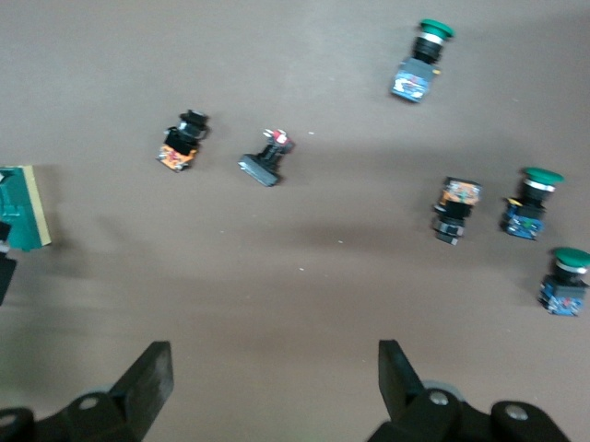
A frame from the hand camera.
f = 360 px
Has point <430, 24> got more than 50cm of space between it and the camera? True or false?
false
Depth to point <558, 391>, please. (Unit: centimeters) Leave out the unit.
49.0
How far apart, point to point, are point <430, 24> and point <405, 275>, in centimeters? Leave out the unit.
29.5
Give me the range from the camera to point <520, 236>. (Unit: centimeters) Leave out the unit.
41.0
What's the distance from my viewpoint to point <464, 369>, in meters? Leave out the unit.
0.502
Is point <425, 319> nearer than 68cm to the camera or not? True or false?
true
